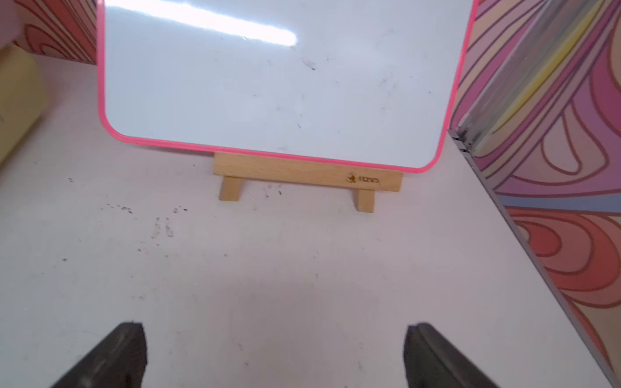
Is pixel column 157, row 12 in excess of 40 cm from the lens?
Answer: No
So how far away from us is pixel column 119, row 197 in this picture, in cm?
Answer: 26 cm
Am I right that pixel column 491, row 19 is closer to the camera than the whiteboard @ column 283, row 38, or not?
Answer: No
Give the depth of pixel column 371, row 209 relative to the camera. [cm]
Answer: 34 cm
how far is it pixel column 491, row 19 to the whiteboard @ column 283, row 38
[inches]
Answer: 14 in
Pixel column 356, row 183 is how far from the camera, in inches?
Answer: 13 in
